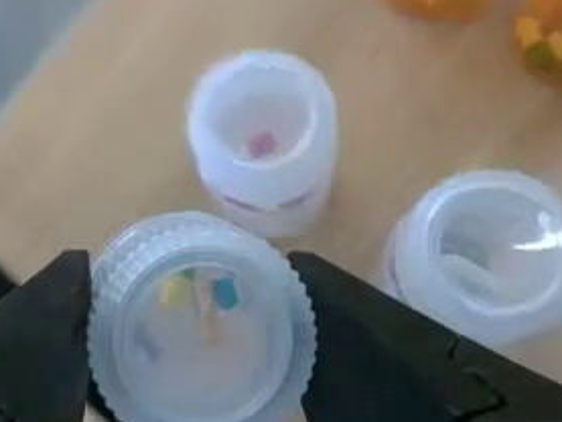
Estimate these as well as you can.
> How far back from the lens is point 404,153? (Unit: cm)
20.1
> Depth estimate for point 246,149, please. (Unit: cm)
14.4
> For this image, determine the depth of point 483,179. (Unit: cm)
13.7
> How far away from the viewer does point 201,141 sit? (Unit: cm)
13.8
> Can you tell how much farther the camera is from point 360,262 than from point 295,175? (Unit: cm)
5.4
